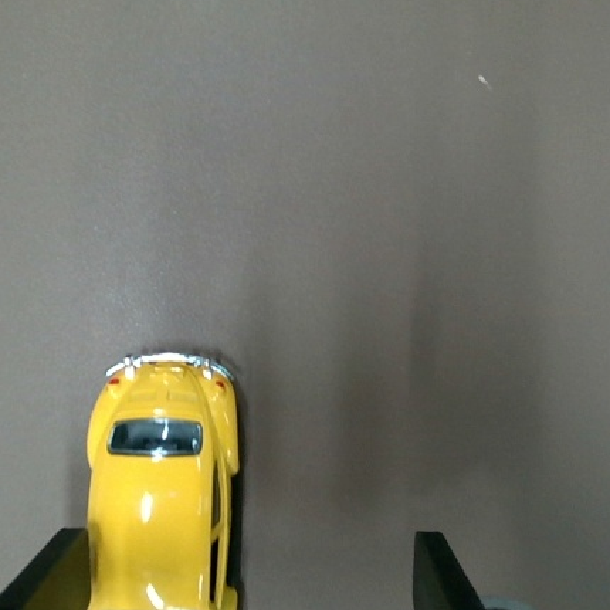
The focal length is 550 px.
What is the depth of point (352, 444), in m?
0.191
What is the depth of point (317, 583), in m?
0.189
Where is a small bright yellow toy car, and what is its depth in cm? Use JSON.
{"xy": [162, 429], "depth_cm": 15.8}
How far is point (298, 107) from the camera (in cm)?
19.1
